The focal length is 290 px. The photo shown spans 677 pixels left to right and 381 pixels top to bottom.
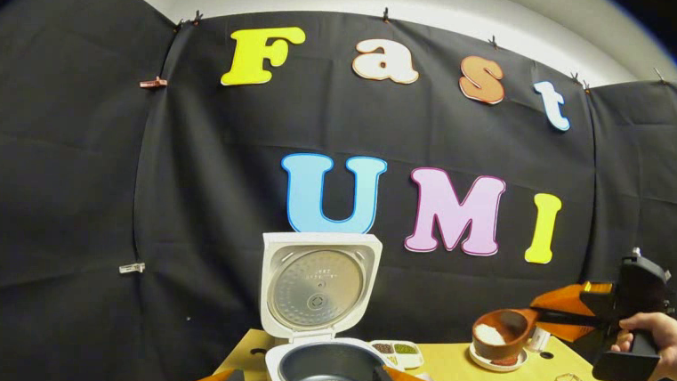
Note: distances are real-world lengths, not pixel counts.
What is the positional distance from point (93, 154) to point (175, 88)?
0.429 m

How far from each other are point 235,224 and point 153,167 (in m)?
0.384

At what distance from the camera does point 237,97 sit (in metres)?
0.911

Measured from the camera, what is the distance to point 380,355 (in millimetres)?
475

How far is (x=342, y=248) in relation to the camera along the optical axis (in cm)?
51.5

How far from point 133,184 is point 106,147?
19.4cm

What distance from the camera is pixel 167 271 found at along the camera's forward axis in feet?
2.688

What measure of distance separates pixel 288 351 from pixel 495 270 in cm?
82.5

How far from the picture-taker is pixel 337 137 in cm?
92.5

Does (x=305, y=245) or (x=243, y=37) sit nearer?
(x=305, y=245)

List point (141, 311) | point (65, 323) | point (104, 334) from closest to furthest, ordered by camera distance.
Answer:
point (65, 323) → point (104, 334) → point (141, 311)

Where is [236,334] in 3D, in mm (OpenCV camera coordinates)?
(-363, 577, 848)

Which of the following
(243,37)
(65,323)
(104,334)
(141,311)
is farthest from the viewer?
(243,37)

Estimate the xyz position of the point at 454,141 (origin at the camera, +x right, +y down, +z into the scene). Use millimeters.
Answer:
(406, -207, 937)

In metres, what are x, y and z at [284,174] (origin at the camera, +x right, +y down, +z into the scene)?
(-0.172, -0.060, 0.905)

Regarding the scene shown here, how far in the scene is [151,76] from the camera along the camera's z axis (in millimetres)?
842

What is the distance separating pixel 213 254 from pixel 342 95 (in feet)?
2.461

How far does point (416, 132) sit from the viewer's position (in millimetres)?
936

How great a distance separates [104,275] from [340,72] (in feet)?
3.584

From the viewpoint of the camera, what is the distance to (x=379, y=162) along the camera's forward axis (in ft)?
3.035

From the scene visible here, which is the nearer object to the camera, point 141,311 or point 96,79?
point 96,79

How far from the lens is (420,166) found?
929mm

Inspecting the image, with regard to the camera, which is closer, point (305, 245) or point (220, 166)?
point (305, 245)
